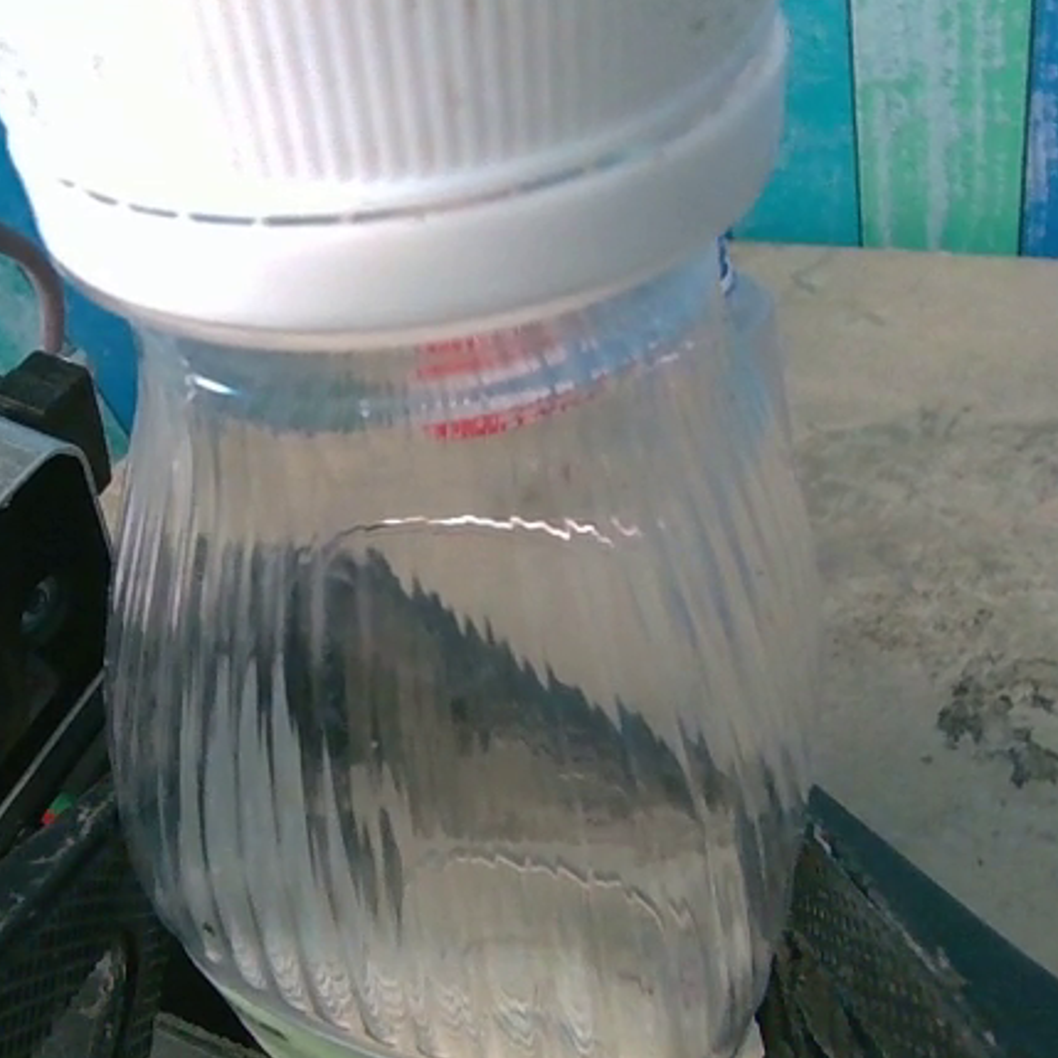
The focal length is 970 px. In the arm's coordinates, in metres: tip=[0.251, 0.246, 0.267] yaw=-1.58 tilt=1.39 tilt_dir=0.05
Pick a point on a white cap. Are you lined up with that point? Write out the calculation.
White cap: at (299, 117)
Going straight down, the gripper lands at: (454, 817)
Offset right in the image ≈ 0.014 m (measured parallel to the ground, though from here the point appears left of the landing spot)
Offset up in the image ≈ 0.004 m
Image right, in the arm's axes = (cos(yaw), sin(yaw)) = (cos(-1.58), sin(-1.58)) = (-0.009, -1.000)
Image up, in the arm's axes = (-sin(yaw), cos(yaw)) = (1.000, -0.009)
Move = offset right × image right + offset up × image up = 0.014 × (-0.009, -1.000) + 0.004 × (1.000, -0.009) = (0.004, -0.014) m
Goal = tip + move = (0.251, 0.246) + (0.004, -0.014) = (0.255, 0.232) m
Distance to move = √(0.004² + (-0.014)²) = 0.015 m
Lined up (within 0.02 m)? 0.015 < 0.02, so yes
